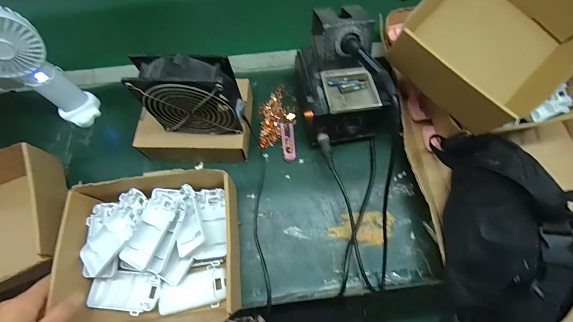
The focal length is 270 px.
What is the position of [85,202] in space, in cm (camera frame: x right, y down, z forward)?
(-28.1, 5.8, 38.1)

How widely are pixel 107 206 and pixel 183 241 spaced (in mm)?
127

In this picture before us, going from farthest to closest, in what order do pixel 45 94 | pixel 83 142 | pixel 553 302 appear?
pixel 83 142 → pixel 45 94 → pixel 553 302

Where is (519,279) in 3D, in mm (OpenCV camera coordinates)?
(263, 133, 308)

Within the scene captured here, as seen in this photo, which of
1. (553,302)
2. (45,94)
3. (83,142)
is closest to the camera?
(553,302)

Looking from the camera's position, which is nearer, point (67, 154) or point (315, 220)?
point (315, 220)

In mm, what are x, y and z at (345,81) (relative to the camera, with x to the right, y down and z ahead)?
(83, -113, 386)

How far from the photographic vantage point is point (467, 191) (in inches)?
14.36

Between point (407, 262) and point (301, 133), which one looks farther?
point (301, 133)

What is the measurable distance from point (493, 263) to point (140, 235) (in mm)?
437

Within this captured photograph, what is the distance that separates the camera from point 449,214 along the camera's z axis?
0.381 metres

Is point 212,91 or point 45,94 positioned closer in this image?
point 212,91

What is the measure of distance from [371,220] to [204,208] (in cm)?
24.8

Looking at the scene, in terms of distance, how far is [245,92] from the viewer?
0.439 meters

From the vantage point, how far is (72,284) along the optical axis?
0.342 m

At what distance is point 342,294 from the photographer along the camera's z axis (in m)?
0.368

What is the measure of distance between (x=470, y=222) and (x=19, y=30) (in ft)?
2.029

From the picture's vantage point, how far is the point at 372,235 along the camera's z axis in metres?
0.401

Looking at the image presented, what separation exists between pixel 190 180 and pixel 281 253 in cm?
16.7

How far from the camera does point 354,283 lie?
1.232ft

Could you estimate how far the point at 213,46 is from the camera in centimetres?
70.4

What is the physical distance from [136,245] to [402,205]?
38.6 centimetres

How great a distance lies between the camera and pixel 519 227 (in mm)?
323
